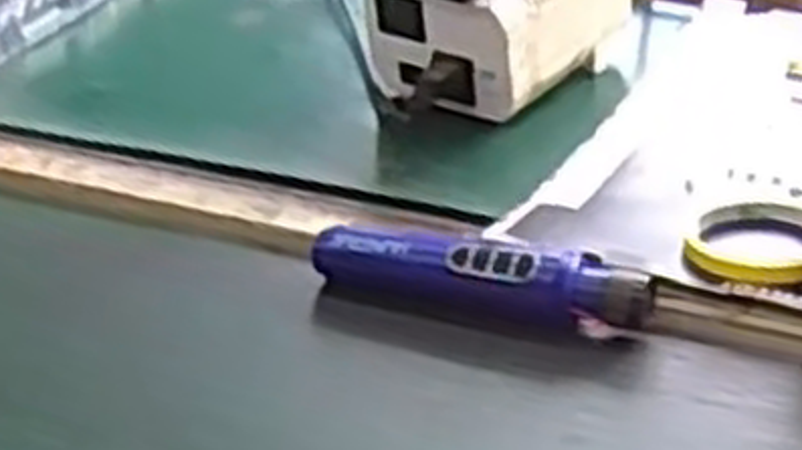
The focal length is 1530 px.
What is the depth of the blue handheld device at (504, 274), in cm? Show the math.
Edges: (310, 248), (654, 311)
Real span ≈ 18.8 cm
Apparent span = √((654 - 310)² + (311 - 248)²) = 350 px
Distance = focal length · real span / apparent span = 1530 · 18.8 / 350 = 82.2 cm
